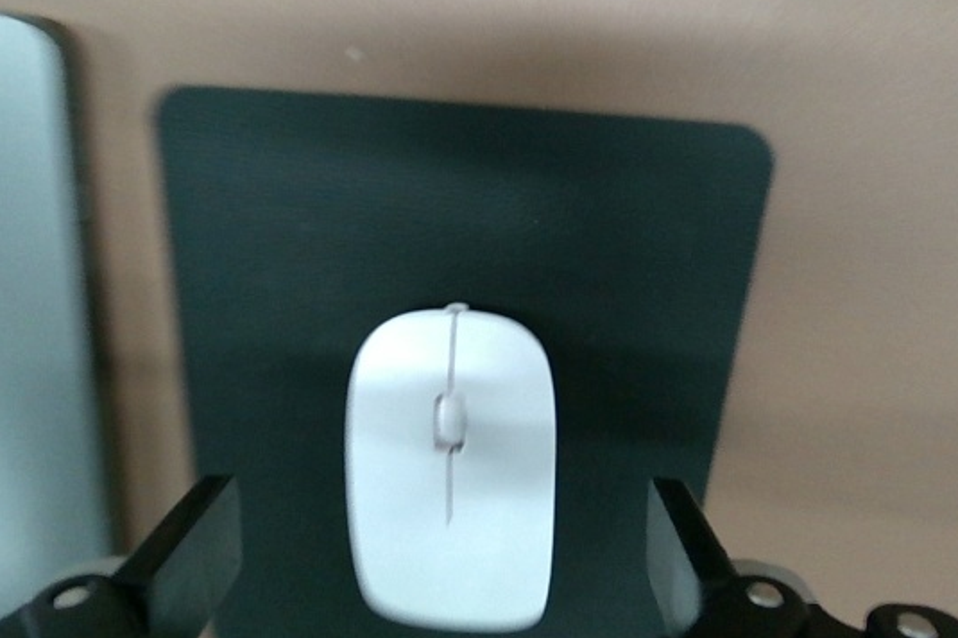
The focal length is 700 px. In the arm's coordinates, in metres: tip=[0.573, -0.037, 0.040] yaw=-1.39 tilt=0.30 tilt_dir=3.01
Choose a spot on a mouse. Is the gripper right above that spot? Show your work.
Mouse: pixel (450, 416)
Spot straight below the gripper: (464, 402)
Error right in the image: about -0.004 m
Error up in the image: about -0.004 m
Image right, in the arm's axes = (cos(yaw), sin(yaw)) = (cos(-1.39), sin(-1.39)) = (0.180, -0.984)
Image up, in the arm's axes = (-sin(yaw), cos(yaw)) = (0.984, 0.180)
Move = error right * image right + error up * image up = -0.004 * (0.180, -0.984) + (-0.004) * (0.984, 0.180) = (-0.005, 0.003) m
New position = tip + move = (0.573, -0.037) + (-0.005, 0.003) = (0.568, -0.034) m
Distance to move = sqrt((-0.005)^2 + 0.003^2) = 0.006 m
Lined up (within 0.02 m)? 0.006 < 0.02, so yes
